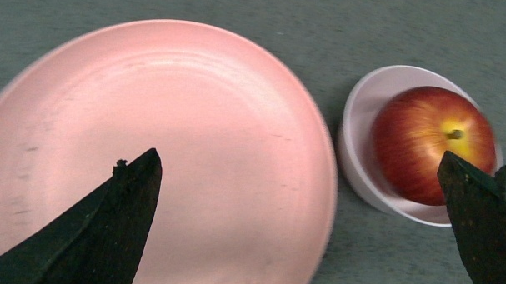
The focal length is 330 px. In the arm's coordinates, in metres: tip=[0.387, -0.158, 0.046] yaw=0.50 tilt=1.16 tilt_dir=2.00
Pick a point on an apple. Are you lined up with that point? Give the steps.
Apple: at (427, 122)
Spot straight below the gripper: (239, 257)
Error right in the picture ≈ 0.105 m
Error up in the picture ≈ 0.069 m
Picture right, in the arm's axes = (cos(yaw), sin(yaw)) = (cos(0.50), sin(0.50)) = (0.878, 0.479)
Picture up, in the arm's axes = (-sin(yaw), cos(yaw)) = (-0.479, 0.878)
Move = error right × picture right + error up × picture up = 0.105 × (0.878, 0.479) + 0.069 × (-0.479, 0.878) = (0.059, 0.111) m
Goal = tip + move = (0.387, -0.158) + (0.059, 0.111) = (0.446, -0.047) m
Length of the move = √(0.059² + 0.111²) = 0.126 m
Lined up (within 0.02 m)? 0.126 ≥ 0.02, so no
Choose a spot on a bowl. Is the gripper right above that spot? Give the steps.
Bowl: at (382, 84)
Spot straight below the gripper: (239, 257)
Error right in the picture ≈ 0.103 m
Error up in the picture ≈ 0.126 m
Picture right, in the arm's axes = (cos(yaw), sin(yaw)) = (cos(0.50), sin(0.50)) = (0.878, 0.479)
Picture up, in the arm's axes = (-sin(yaw), cos(yaw)) = (-0.479, 0.878)
Move = error right × picture right + error up × picture up = 0.103 × (0.878, 0.479) + 0.126 × (-0.479, 0.878) = (0.030, 0.160) m
Goal = tip + move = (0.387, -0.158) + (0.030, 0.160) = (0.417, 0.002) m
Length of the move = √(0.030² + 0.160²) = 0.163 m
Lined up (within 0.02 m)? 0.163 ≥ 0.02, so no
